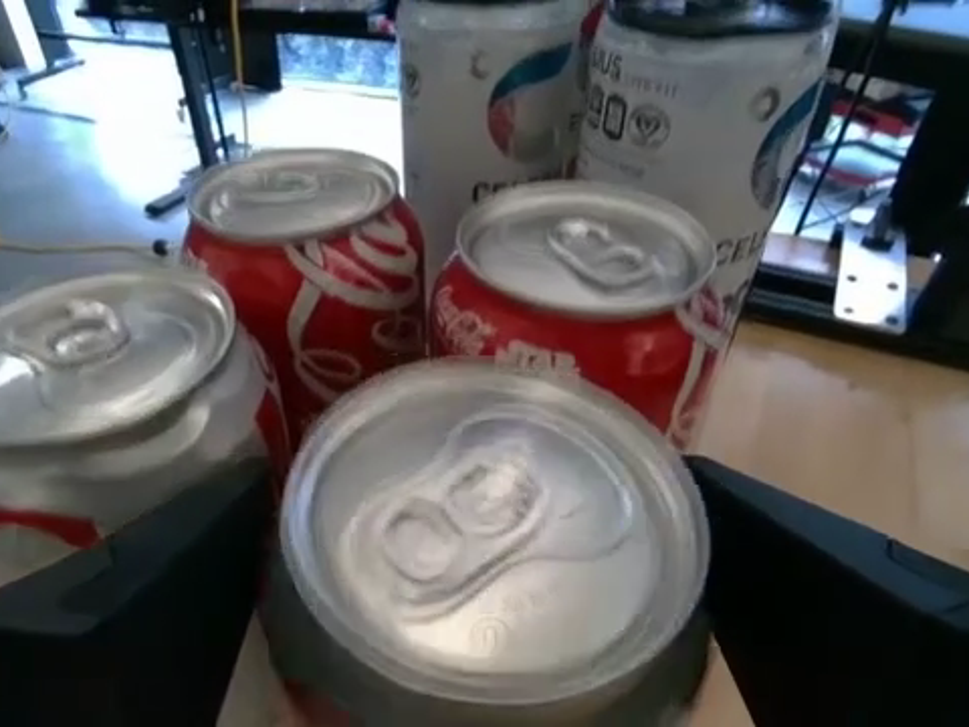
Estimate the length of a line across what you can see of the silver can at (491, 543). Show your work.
True size ≈ 5.3 cm
Opposite edges: (279, 543), (709, 543)
Apparent size = 709 - 279 = 430 px
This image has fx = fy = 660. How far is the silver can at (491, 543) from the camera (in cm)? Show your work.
Distance from the camera = focal length * true size / apparent size = 660 * 5.3 / 430 = 8.1 cm
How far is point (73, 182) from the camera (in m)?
2.802
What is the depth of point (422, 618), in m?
0.074
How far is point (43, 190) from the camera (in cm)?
276.3
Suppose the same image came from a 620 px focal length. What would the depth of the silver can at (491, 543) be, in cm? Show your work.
Distance from the camera = focal length * true size / apparent size = 620 * 5.3 / 430 = 7.6 cm
